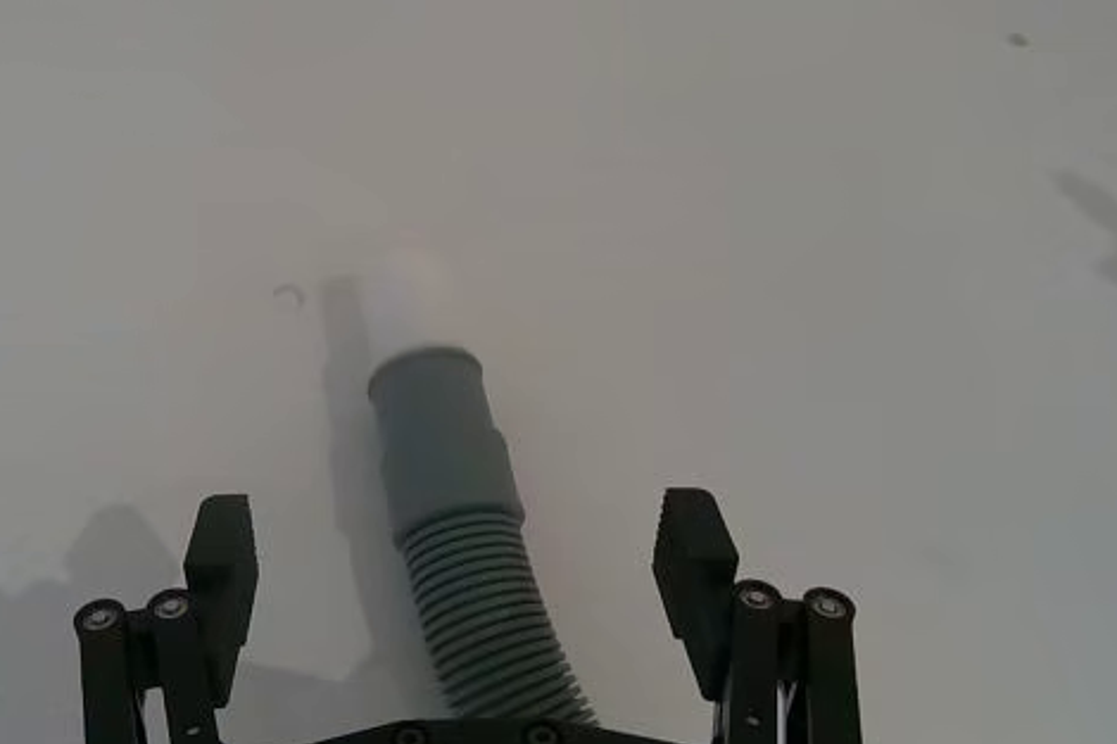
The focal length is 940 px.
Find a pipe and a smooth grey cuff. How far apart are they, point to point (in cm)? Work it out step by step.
Pipe: pixel (486, 614), depth ≈ 17.8 cm
Smooth grey cuff: pixel (447, 440), depth ≈ 19.2 cm
Offset across the image ≈ 3.3 cm
Depth offset = 19.2 − 17.8 = 1.4 cm
Straight-line distance = √(offset across the image² + depth offset²) = √(3.3² + 1.4²) = 3.6 cm
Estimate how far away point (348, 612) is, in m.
0.20
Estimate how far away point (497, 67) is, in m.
0.29
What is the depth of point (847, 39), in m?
0.30
